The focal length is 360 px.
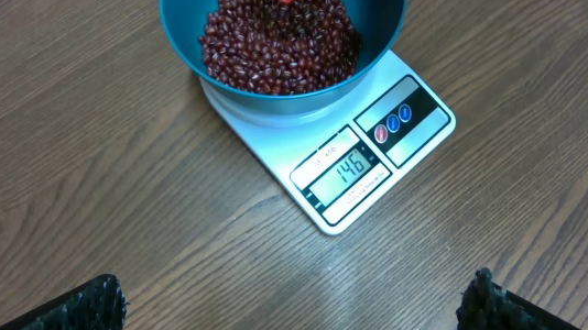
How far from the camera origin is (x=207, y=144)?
1.048 ft

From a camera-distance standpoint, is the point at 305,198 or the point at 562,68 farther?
the point at 562,68

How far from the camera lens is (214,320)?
275 mm

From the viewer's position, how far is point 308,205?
0.282 m

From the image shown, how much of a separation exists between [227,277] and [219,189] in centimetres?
7.3

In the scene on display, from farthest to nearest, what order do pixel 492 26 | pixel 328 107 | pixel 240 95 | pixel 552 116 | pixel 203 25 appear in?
pixel 492 26 → pixel 552 116 → pixel 203 25 → pixel 328 107 → pixel 240 95

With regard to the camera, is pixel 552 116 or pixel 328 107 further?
pixel 552 116

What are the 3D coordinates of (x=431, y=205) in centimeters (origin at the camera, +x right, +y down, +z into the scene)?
(11.5, 3.4, 29.8)

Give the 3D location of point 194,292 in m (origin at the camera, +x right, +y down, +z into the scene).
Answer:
(-0.079, 0.100, 0.281)

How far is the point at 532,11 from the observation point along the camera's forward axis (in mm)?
354

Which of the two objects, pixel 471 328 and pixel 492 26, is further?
pixel 492 26

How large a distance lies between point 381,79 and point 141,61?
0.749 feet

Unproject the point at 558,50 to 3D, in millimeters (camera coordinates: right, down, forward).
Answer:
(256, -111, 340)

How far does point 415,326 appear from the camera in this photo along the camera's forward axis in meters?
0.270

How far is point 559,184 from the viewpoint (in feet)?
0.986

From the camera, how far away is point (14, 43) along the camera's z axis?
358 mm

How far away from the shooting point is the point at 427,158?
31.0 centimetres

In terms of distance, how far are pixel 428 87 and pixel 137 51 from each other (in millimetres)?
278

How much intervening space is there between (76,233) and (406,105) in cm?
29.9

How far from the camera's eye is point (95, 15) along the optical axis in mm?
365

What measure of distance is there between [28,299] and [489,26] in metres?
0.477

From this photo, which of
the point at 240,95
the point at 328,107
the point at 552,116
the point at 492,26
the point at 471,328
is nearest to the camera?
the point at 471,328

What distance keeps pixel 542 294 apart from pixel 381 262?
0.128 metres
